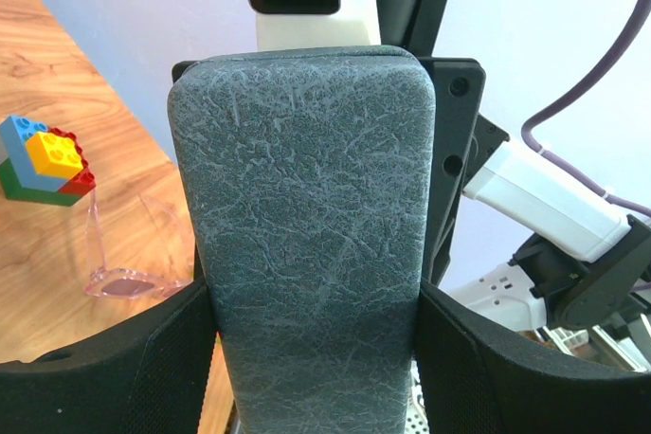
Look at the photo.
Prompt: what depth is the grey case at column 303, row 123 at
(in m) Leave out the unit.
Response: 0.101

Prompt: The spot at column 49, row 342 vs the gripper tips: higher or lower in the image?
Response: Lower.

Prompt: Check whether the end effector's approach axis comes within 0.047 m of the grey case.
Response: No.

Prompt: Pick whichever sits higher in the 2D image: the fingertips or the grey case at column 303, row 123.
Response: The grey case at column 303, row 123.

